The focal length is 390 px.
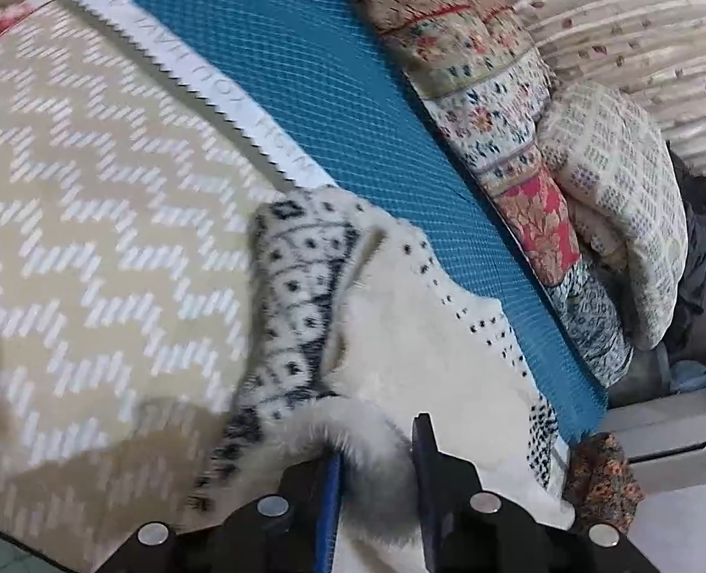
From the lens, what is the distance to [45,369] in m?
0.122

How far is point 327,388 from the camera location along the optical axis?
0.206 meters

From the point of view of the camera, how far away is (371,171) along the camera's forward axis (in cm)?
38.1

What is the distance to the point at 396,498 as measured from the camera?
0.307ft

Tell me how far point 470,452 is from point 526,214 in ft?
1.443

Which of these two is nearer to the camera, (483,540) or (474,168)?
(483,540)

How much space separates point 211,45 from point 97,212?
0.647ft

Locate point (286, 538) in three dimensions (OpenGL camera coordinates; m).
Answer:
(-0.014, -0.050, -0.067)

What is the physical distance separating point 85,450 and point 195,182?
15.9cm

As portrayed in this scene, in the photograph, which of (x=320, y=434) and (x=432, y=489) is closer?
(x=432, y=489)

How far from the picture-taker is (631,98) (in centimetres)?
79.6

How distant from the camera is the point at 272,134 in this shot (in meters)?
0.289

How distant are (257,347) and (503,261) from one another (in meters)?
0.475

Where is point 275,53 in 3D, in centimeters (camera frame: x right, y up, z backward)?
(-7.6, 22.4, -32.5)

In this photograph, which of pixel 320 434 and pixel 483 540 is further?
pixel 320 434

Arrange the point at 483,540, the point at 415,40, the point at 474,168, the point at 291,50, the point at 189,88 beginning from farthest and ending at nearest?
the point at 474,168, the point at 415,40, the point at 291,50, the point at 189,88, the point at 483,540

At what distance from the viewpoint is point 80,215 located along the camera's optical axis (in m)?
0.153

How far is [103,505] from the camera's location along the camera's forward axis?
0.399ft

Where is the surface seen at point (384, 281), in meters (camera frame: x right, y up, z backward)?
(0.021, 0.004, -0.265)

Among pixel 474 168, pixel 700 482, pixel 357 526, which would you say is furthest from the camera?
pixel 700 482

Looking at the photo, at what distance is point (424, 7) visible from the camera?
439 mm

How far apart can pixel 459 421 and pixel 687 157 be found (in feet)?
4.394

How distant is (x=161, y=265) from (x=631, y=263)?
84.8 cm
